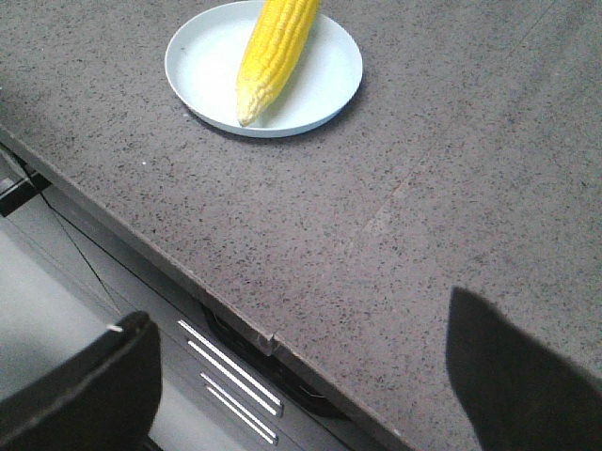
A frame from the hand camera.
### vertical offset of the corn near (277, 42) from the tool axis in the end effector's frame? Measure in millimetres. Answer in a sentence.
The up/down offset of the corn near (277, 42) from the tool axis, in the gripper's frame, is 69 millimetres up.

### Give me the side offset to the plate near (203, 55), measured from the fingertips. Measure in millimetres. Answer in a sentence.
With respect to the gripper tips, the lateral displacement of the plate near (203, 55) is 99 millimetres to the left.

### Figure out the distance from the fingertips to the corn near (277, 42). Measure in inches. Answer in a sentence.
From the fingertips, the distance to the corn near (277, 42) comes to 13.4 inches.

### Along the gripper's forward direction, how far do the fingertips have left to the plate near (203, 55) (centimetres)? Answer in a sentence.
The plate near (203, 55) lies ahead of the gripper tips, along the gripper axis, by 38.8 centimetres.

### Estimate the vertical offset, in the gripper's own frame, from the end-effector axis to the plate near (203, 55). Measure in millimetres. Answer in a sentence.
The up/down move of the end effector in its own frame that lines it up with the plate near (203, 55) is 57 millimetres up.

